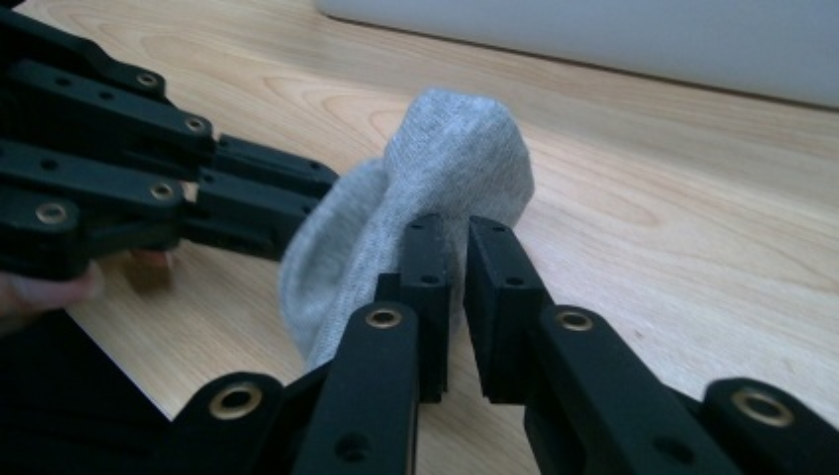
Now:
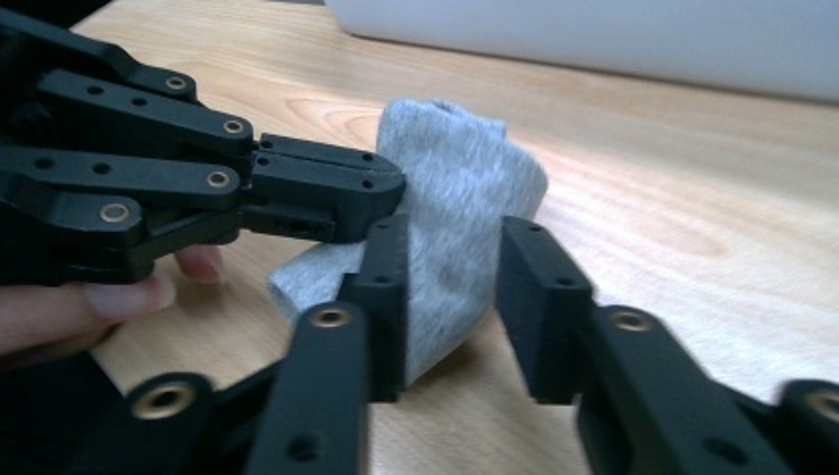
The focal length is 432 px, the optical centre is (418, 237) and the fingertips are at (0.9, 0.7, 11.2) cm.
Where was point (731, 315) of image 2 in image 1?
[664, 275]
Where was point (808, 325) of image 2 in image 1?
[726, 282]
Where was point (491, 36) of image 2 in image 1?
[463, 23]
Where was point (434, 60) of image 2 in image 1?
[408, 44]
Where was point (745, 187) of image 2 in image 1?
[681, 166]
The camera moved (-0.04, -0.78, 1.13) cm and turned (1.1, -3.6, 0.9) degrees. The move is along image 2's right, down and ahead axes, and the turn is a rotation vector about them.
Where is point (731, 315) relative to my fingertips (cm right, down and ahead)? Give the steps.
Same point in image 1: (664, 275)
Lens distortion: small
With the camera's turn undone = (664, 275) rotated by (-1.1, 3.6, -0.9) degrees = (702, 281)
Shift in y = 281 − 315 = -34 px
Pixels from centre = 281 − 237 = 44 px
Depth = (focal length × move down − pixels from centre × move ahead) ÷ shift = (432 × (-0.78) − 44 × 1.13) ÷ (-34) = (-336.96 − 49.72) ÷ (-34) = -386.68 ÷ (-34) = 11.4 cm
Right of the camera = (x − centre x) × depth ÷ focal length = (731 − 418) × 11.4 ÷ 432 = 8.3 cm
Down from the camera = (y − centre y) × depth ÷ focal length = (315 − 237) × 11.4 ÷ 432 = 2.1 cm
From the fingertips = (right, down, depth) − fingertips = (8.3, 2.1, 11.4) − (0.9, 0.7, 11.2) = (7.4, 1.4, 0.2) cm
Is that point where the fingertips would close? no
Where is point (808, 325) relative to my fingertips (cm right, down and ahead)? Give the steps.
Same point in image 1: (726, 282)
Lens distortion: small
With the camera's turn undone = (726, 282) rotated by (-1.1, 3.6, -0.9) degrees = (770, 288)
Shift in x = 770 − 808 = -38 px
Pixels from centre = 770 − 418 = 352 px
Depth = (focal length × move right − pixels from centre × move ahead) ÷ shift = (432 × (-0.04) − 352 × 1.13) ÷ (-38) = (-17.28 − 397.76) ÷ (-38) = -415.04 ÷ (-38) = 10.9 cm
Right of the camera = (x − centre x) × depth ÷ focal length = (808 − 418) × 10.9 ÷ 432 = 9.8 cm
Down from the camera = (y − centre y) × depth ÷ focal length = (325 − 237) × 10.9 ÷ 432 = 2.2 cm
From the fingertips = (right, down, depth) − fingertips = (9.8, 2.2, 10.9) − (0.9, 0.7, 11.2) = (8.9, 1.5, -0.3) cm
Is that point where the fingertips would close? no
